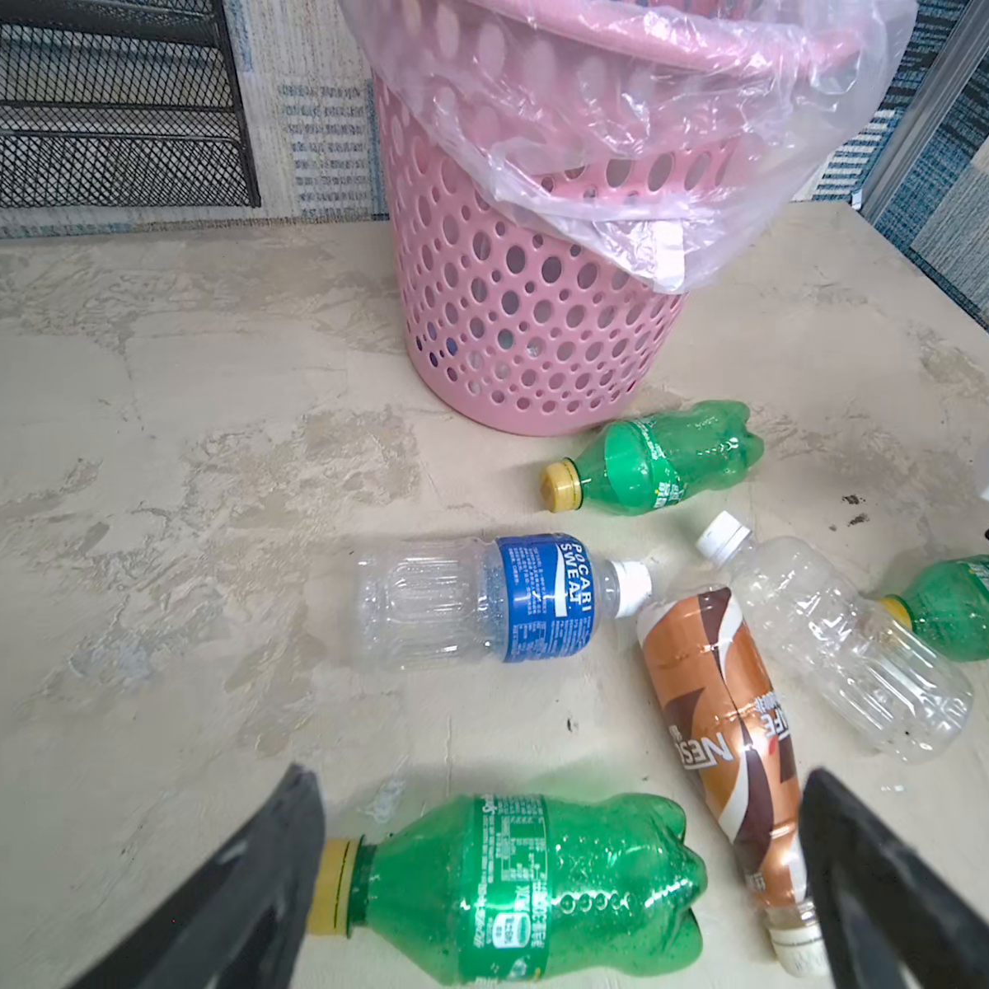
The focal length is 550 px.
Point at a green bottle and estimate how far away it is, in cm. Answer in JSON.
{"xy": [659, 458], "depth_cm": 34.8}
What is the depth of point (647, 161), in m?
0.233
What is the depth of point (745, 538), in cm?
34.5
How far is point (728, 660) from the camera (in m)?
0.275
